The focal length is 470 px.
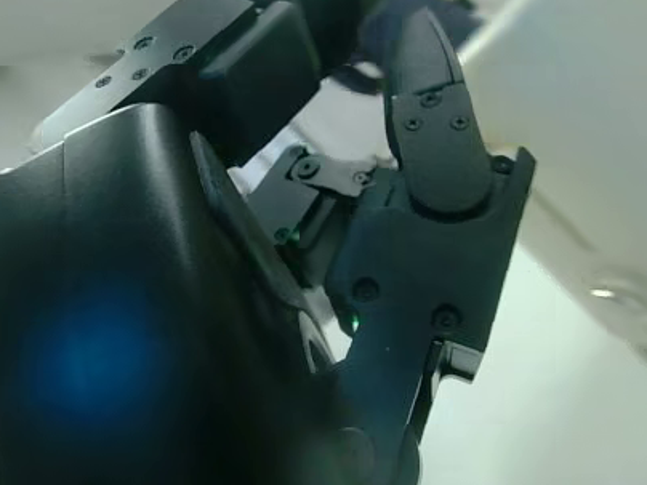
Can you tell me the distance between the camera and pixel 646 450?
0.651ft

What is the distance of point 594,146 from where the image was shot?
0.161m

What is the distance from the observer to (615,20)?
0.455 feet

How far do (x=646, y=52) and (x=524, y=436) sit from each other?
20.6cm

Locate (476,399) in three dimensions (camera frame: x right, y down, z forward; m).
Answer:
(0.104, 0.106, 0.322)

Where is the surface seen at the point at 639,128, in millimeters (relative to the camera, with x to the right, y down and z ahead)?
(102, -37, 149)

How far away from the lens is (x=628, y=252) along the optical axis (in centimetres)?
18.1

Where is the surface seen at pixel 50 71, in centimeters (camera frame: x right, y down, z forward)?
(-160.5, -100.9, 282.2)

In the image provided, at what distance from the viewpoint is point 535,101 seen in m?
0.164

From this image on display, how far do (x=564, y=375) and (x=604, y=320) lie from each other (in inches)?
2.86

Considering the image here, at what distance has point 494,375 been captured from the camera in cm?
32.4

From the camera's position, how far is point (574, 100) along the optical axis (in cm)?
15.5

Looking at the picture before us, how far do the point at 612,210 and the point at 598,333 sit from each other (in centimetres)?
12.8

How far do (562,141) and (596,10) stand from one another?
0.044 m

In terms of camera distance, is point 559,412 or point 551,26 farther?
point 559,412

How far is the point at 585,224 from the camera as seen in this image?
0.616ft

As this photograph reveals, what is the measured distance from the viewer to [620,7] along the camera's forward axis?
13.7 cm

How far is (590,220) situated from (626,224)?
1.3cm
